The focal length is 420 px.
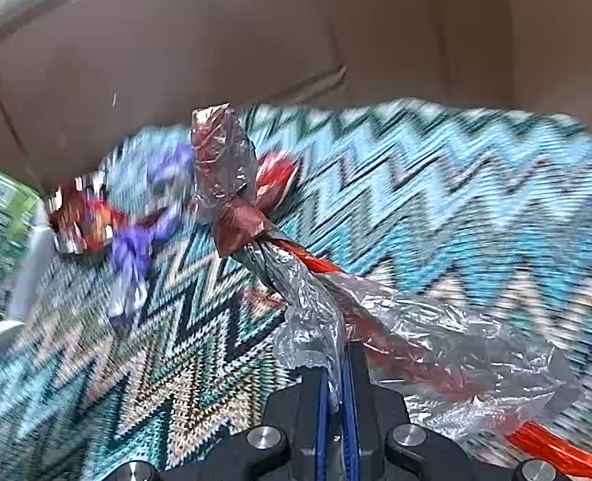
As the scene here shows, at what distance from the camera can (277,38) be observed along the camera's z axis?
2.192 ft

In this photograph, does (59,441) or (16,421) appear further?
(16,421)

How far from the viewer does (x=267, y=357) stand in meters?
0.224

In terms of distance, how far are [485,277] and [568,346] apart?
6.5 centimetres

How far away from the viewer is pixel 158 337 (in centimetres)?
26.4

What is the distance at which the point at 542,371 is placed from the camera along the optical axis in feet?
0.385

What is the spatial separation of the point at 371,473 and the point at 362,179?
285mm

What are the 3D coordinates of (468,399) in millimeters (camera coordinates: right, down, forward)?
(55, 51, 120)

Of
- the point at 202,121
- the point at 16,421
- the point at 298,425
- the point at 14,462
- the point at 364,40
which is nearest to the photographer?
the point at 298,425

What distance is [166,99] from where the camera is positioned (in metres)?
0.622

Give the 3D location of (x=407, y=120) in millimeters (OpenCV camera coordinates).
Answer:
(107, -117, 385)

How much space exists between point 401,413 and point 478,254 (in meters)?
0.176

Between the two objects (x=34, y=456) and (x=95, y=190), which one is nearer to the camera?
(x=34, y=456)

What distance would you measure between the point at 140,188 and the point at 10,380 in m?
0.263

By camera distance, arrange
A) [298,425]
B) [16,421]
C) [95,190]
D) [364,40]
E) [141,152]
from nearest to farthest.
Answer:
[298,425] < [16,421] < [95,190] < [141,152] < [364,40]

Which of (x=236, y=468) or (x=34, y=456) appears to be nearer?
(x=236, y=468)

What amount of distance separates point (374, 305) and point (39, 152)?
2.001ft

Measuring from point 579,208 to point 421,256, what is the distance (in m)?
0.112

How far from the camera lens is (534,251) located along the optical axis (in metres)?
0.214

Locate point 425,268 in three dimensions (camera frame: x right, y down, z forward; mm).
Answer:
(76, 16, 239)

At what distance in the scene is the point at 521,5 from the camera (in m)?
0.868

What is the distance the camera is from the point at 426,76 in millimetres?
870

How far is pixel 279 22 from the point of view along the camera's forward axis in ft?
2.153
